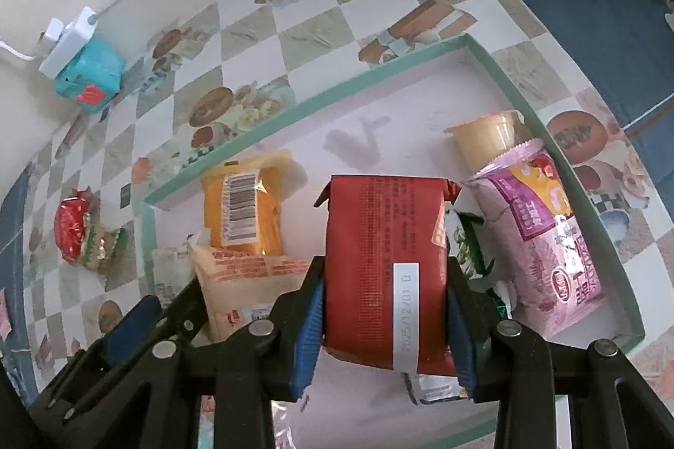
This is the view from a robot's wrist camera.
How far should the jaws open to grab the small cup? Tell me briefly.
Close to 2.4 centimetres.
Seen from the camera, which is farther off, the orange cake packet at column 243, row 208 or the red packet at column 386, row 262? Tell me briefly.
That would be the orange cake packet.
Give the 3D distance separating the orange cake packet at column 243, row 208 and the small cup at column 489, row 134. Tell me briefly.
Best guess: 14.7 centimetres.
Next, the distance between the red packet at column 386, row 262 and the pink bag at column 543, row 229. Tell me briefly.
It comes to 8.6 centimetres.
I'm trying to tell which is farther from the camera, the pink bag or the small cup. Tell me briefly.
It's the small cup.
